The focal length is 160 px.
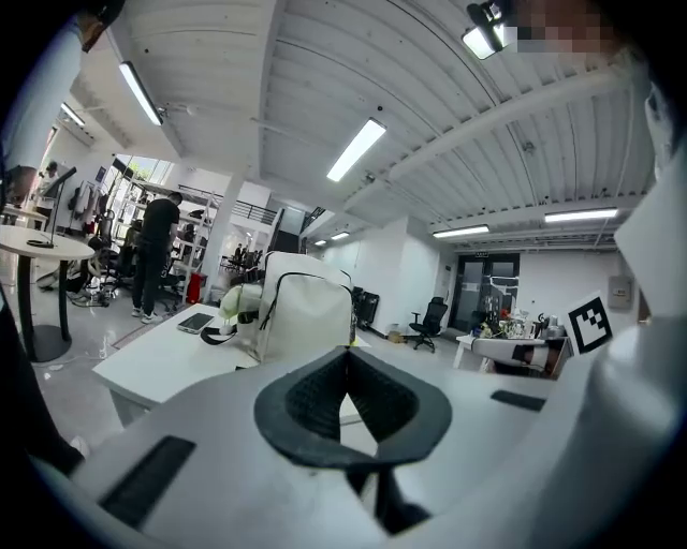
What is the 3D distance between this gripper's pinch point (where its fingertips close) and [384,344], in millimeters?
3152

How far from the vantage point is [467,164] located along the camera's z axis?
1.631 meters

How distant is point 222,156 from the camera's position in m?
2.337

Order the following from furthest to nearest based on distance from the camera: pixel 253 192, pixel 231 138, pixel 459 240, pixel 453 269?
pixel 253 192, pixel 453 269, pixel 459 240, pixel 231 138

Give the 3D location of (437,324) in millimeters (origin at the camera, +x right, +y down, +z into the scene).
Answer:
(1912, 1114, 3006)

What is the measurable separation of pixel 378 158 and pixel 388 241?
2133mm

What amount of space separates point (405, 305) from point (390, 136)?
316.9cm

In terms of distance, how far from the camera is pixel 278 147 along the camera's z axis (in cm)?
216.4

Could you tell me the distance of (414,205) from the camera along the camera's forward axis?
304.7 centimetres

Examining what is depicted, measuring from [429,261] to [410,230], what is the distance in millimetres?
1009

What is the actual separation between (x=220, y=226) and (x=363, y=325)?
3668mm

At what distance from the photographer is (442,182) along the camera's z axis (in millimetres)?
2174

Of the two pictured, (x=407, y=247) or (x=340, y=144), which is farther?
(x=407, y=247)

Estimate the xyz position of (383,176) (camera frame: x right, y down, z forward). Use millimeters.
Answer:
(615, -1500, 2328)

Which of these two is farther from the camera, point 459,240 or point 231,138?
point 459,240

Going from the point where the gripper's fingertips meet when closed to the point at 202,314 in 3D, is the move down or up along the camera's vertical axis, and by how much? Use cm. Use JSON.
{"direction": "down", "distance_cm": 11.4}

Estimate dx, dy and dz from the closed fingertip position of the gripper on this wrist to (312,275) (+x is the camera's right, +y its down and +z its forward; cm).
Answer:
(-10.6, -4.0, 38.3)

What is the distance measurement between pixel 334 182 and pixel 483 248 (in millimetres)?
4153

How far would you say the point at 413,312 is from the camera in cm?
356.8

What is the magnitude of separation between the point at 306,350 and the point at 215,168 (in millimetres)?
3972

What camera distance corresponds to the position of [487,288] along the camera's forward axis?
12.138 feet

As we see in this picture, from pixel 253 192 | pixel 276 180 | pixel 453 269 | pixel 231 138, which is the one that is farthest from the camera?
pixel 253 192

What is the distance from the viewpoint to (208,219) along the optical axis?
2.381 meters

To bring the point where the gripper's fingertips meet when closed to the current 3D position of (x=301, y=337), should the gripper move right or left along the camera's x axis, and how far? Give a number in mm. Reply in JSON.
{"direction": "left", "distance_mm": 118}

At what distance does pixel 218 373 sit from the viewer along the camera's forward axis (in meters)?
0.264

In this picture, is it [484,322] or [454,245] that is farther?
[454,245]

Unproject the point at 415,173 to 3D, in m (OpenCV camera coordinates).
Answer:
(1.095, -1.510, 2.170)
